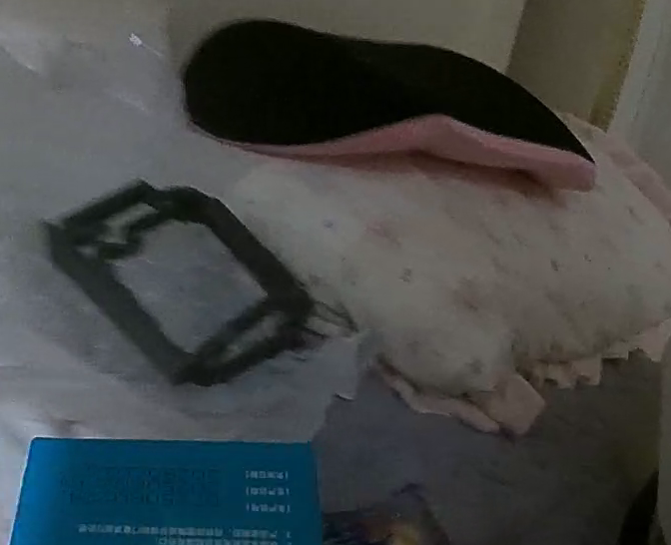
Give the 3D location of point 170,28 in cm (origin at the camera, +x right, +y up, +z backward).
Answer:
(-12.8, 22.6, -51.2)

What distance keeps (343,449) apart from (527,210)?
33.0cm

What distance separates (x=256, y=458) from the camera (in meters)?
0.119

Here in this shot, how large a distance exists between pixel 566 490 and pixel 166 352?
28.4 centimetres

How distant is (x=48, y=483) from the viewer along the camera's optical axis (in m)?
0.105

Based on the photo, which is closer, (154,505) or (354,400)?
(154,505)

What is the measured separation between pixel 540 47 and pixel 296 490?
0.921 m

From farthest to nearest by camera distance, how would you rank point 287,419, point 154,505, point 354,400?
point 354,400 > point 287,419 > point 154,505

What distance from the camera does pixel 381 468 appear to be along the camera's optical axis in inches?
13.27

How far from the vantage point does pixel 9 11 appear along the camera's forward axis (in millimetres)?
424

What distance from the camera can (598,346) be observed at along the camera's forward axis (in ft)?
1.860

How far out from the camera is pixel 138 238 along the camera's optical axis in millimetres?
359

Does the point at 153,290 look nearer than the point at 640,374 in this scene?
Yes

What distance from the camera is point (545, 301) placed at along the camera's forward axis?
0.507 metres

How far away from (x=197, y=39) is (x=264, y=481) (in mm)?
512

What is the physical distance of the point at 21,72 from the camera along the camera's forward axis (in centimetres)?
27.6

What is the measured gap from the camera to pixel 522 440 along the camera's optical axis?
414mm

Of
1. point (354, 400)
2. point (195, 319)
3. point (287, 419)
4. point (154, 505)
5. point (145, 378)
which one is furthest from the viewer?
point (354, 400)

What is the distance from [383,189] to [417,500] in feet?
0.718

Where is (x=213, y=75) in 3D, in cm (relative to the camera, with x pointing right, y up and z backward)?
(-8.8, 16.5, -48.5)

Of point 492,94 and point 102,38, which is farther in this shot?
point 492,94

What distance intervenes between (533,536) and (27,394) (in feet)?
0.954

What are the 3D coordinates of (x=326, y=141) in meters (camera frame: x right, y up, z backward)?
(-0.003, 0.091, -0.420)
